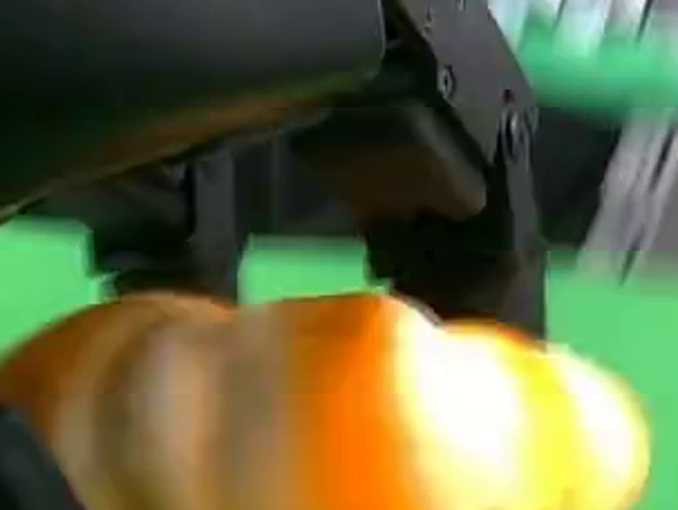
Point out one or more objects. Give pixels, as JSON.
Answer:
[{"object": "bread", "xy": [325, 446]}]

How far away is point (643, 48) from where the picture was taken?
1032 mm

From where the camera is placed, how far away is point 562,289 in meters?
0.472

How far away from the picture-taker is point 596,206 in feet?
3.197

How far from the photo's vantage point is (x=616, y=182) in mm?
970

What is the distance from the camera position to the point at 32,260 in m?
0.420

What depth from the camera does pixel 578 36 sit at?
1.024 metres
